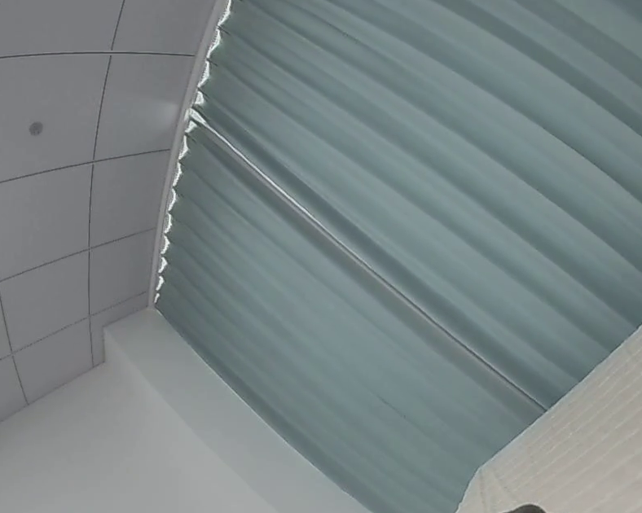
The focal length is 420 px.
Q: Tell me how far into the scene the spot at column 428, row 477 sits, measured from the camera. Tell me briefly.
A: The camera sees the spot at column 428, row 477 at a depth of 228.0cm.
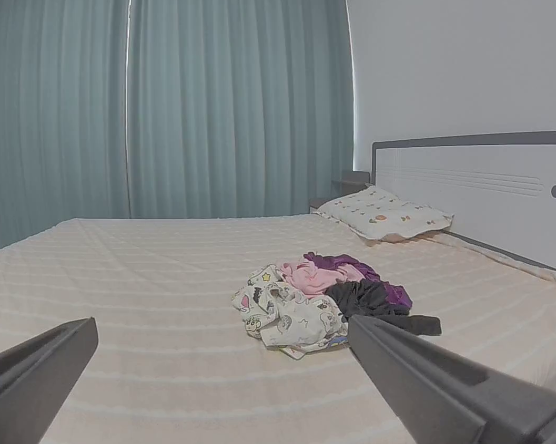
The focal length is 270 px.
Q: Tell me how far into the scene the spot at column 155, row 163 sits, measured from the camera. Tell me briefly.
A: The camera sees the spot at column 155, row 163 at a depth of 175.9cm.
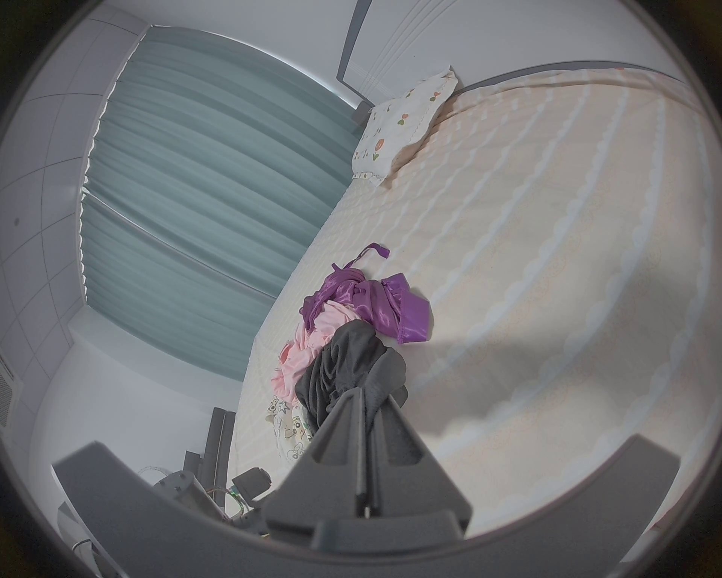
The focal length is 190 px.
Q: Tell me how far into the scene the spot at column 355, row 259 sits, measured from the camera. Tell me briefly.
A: The camera sees the spot at column 355, row 259 at a depth of 50.0cm.
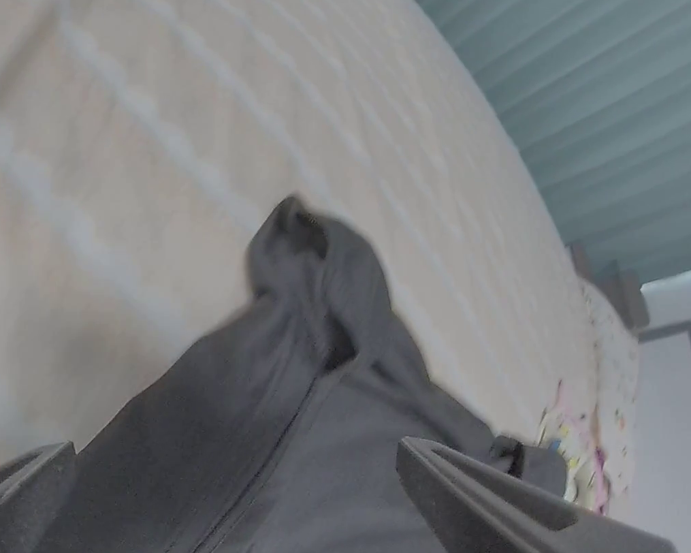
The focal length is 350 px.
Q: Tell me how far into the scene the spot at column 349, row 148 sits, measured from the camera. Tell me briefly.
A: The camera sees the spot at column 349, row 148 at a depth of 29.8cm.
